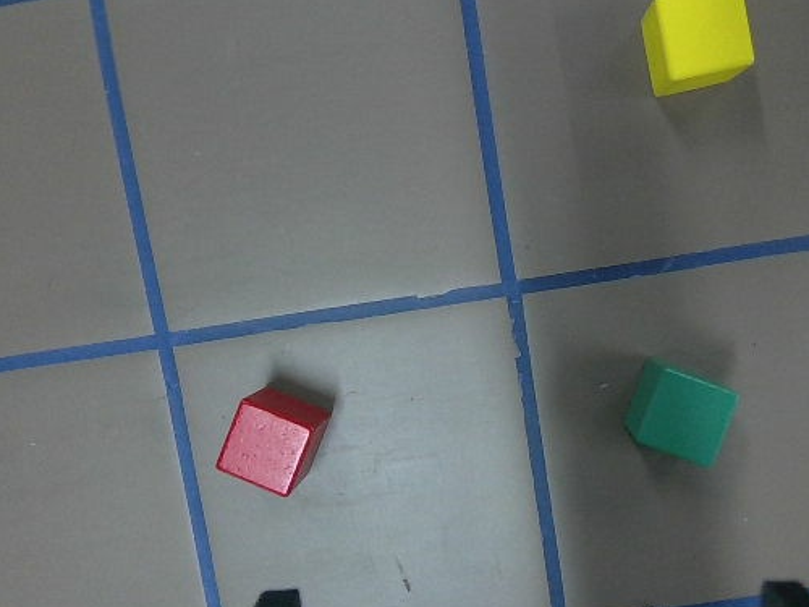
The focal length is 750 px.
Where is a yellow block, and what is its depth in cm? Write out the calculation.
Position in the image: (698, 42)
Edges: (646, 47), (747, 26)
Apparent span = sqrt((747 - 646)**2 + (47 - 26)**2) = 103 px
Actual span ~ 5.9 cm
Distance from the camera = focal length * actual span / apparent span = 750 * 5.9 / 103 = 43.0 cm
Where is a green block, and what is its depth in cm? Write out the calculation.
Position in the image: (680, 411)
Edges: (635, 396), (726, 431)
Apparent span = sqrt((726 - 635)**2 + (431 - 396)**2) = 97 px
Actual span ~ 5.8 cm
Distance from the camera = focal length * actual span / apparent span = 750 * 5.8 / 97 = 44.8 cm
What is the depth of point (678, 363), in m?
0.502
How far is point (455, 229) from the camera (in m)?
0.498
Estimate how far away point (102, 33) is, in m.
0.492
